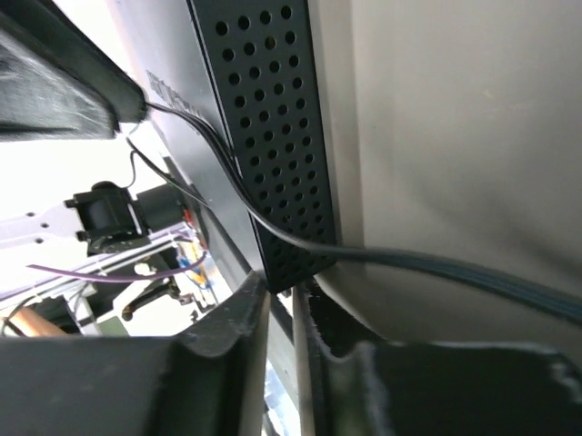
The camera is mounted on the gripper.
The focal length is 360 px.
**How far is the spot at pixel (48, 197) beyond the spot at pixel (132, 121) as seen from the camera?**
0.598 meters.

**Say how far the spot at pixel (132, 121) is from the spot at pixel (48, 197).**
0.745 meters.

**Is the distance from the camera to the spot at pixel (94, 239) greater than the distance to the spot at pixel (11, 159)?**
Nope.

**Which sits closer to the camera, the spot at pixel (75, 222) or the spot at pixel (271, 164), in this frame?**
The spot at pixel (271, 164).

